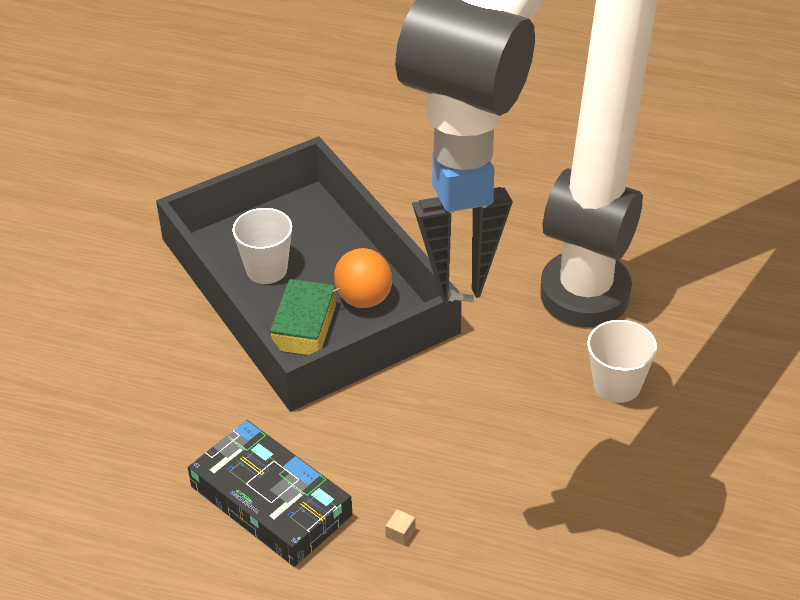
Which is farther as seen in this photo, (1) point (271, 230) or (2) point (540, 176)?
(2) point (540, 176)

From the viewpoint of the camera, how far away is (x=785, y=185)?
2.319m

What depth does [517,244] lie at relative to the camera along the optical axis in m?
2.240

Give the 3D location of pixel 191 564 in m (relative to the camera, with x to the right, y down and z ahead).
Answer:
(-0.246, 0.311, 1.868)

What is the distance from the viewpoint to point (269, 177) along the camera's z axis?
7.475 feet

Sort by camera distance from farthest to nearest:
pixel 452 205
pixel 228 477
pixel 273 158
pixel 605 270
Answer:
1. pixel 273 158
2. pixel 605 270
3. pixel 228 477
4. pixel 452 205

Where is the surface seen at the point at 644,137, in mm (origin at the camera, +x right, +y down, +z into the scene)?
(370, -246, 2400)

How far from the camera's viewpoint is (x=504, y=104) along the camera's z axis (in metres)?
1.485

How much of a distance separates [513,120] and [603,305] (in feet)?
1.455

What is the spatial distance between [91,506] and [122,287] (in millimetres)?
376

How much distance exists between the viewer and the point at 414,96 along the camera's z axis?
2.478 m

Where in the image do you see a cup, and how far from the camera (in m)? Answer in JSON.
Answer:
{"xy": [622, 354], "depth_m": 2.056}

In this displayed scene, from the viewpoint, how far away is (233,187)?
2.252 metres

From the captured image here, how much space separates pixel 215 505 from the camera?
75.83 inches

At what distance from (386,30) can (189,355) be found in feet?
2.500

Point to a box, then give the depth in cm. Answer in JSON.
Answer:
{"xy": [270, 492], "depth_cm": 189.0}

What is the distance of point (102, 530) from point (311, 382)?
1.046 ft

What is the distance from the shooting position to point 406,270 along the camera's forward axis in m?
2.171

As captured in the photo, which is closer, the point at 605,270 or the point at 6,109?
the point at 605,270
